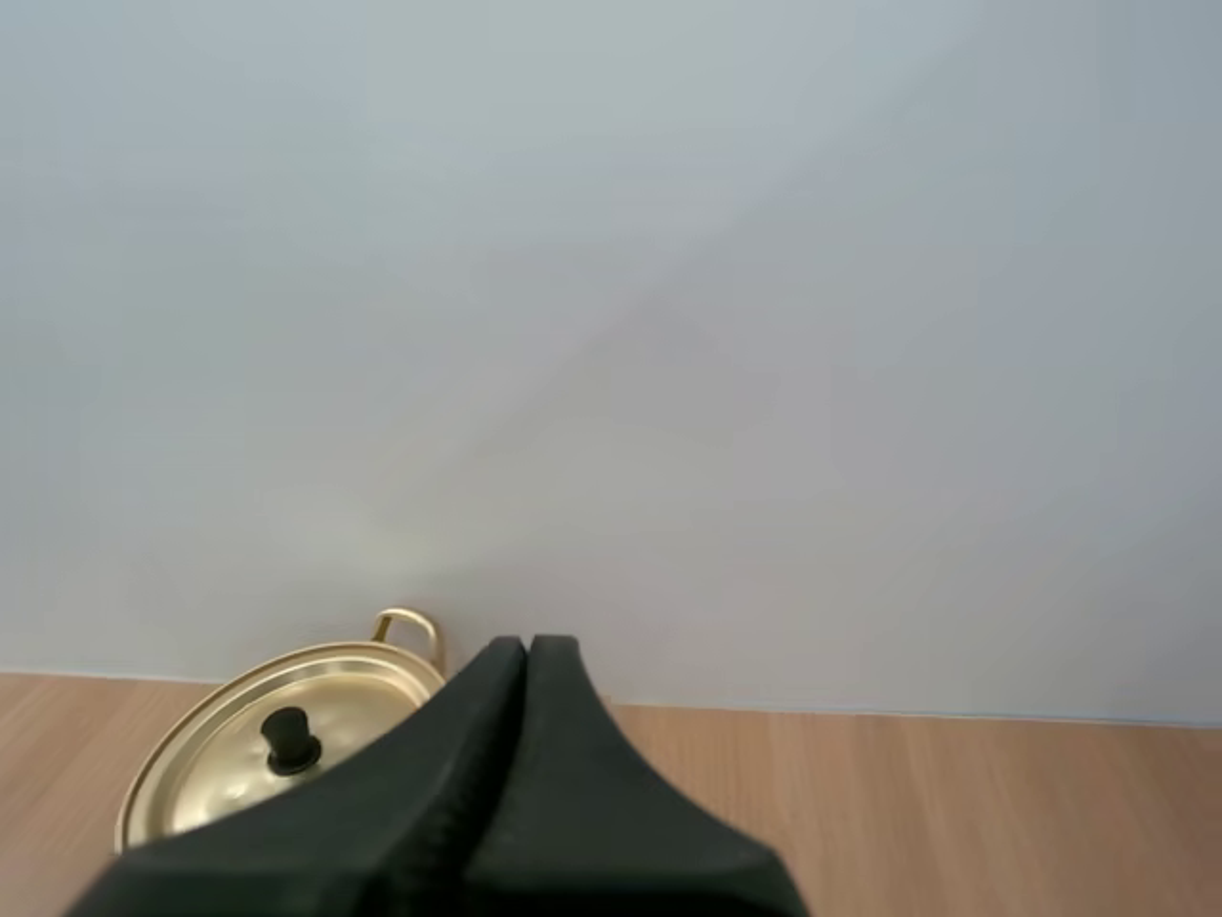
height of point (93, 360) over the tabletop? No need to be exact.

about 26 centimetres

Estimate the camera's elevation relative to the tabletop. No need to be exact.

about 39 centimetres

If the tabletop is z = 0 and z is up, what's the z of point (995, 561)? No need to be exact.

about 13 centimetres

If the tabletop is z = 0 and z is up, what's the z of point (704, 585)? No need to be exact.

about 11 centimetres

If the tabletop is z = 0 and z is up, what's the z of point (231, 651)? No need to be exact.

about 3 centimetres

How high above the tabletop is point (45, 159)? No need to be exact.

about 36 centimetres

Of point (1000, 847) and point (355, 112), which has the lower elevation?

point (1000, 847)

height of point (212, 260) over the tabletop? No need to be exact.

about 31 centimetres

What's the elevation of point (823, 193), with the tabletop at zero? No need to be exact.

about 32 centimetres

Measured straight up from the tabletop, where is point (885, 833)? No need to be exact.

about 0 centimetres

